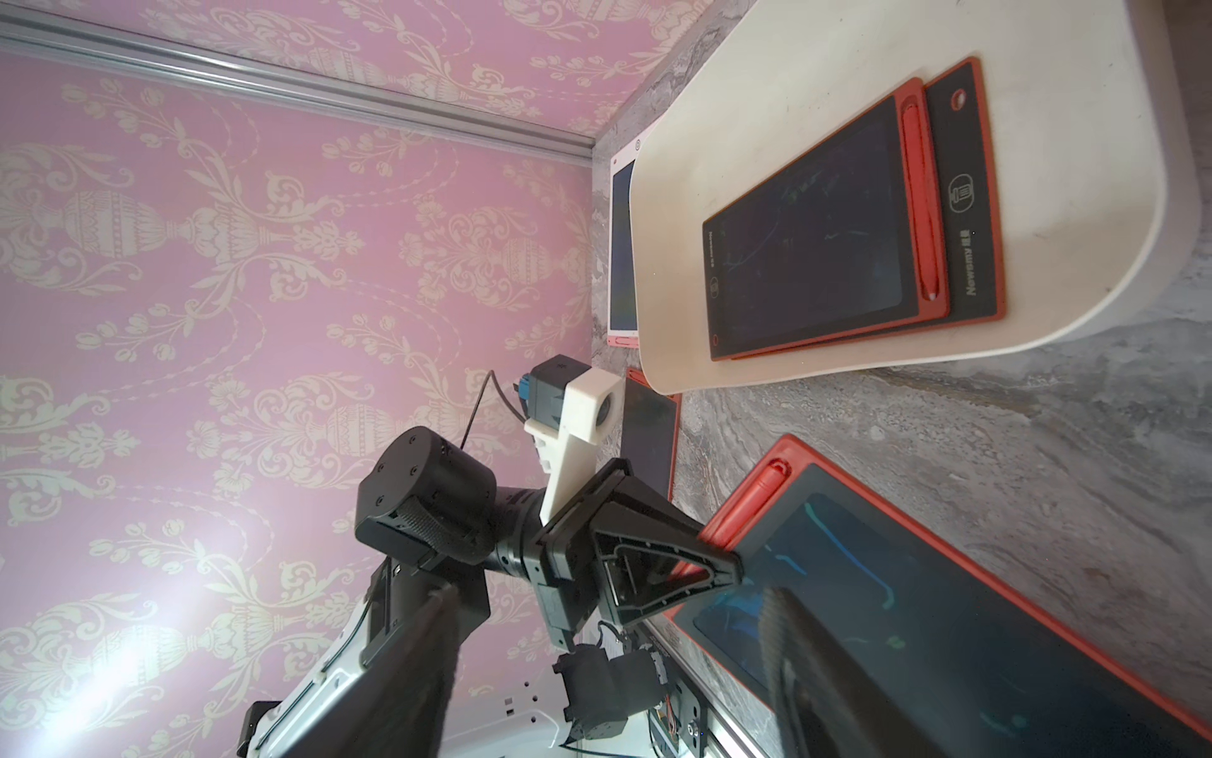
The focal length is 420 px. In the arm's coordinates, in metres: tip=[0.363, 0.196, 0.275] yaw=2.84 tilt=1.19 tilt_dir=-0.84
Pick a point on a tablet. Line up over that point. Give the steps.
Tablet: at (822, 251)
Spot straight below the gripper: (1103, 496)
Offset right in the picture: about -0.141 m
Offset up in the picture: about 0.148 m
Picture right, in the arm's axes = (cos(yaw), sin(yaw)) = (cos(2.84), sin(2.84)) = (-0.955, 0.297)
Picture up, in the arm's axes = (-sin(yaw), cos(yaw)) = (-0.297, -0.955)
Move = offset right * picture right + offset up * picture up = -0.141 * (-0.955, 0.297) + 0.148 * (-0.297, -0.955) = (0.091, -0.183) m
Target = tip + move = (0.363, 0.196) + (0.091, -0.183) = (0.454, 0.013) m
Distance to move = sqrt(0.091^2 + (-0.183)^2) = 0.204 m
Lined up before the move (within 0.02 m)? 0.204 >= 0.02, so no
